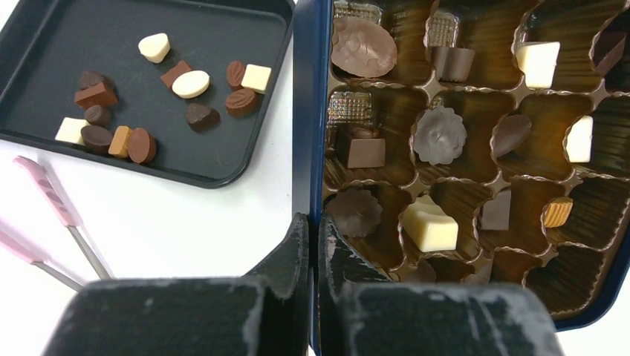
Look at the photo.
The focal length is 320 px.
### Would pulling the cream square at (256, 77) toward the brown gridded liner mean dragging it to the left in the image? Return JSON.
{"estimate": "no"}

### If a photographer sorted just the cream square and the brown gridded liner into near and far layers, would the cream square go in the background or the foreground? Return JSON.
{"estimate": "the background"}

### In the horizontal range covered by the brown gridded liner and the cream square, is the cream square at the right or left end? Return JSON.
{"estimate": "left"}

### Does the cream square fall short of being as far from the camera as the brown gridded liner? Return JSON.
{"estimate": "no"}

